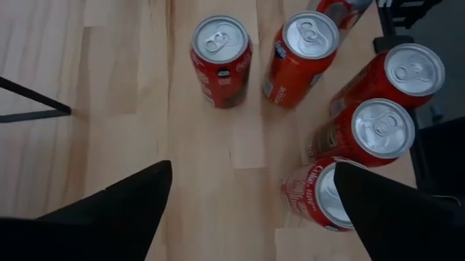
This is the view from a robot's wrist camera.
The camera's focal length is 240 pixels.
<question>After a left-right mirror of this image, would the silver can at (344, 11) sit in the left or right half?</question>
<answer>left</answer>
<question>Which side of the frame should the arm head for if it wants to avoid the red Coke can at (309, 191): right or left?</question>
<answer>left</answer>
